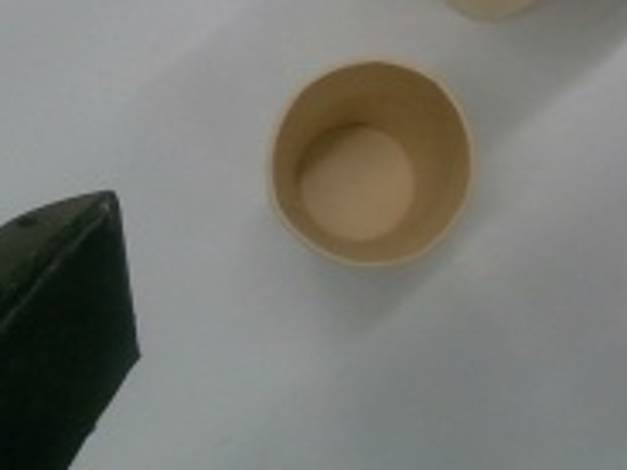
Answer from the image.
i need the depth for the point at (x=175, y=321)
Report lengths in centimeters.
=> ~33.3 cm
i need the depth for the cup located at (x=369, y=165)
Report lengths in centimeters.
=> ~33.3 cm
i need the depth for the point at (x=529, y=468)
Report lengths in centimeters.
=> ~33.4 cm
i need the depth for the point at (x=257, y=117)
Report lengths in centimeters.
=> ~33.6 cm
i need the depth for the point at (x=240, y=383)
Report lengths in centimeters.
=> ~33.3 cm
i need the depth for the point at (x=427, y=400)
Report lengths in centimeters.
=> ~33.4 cm
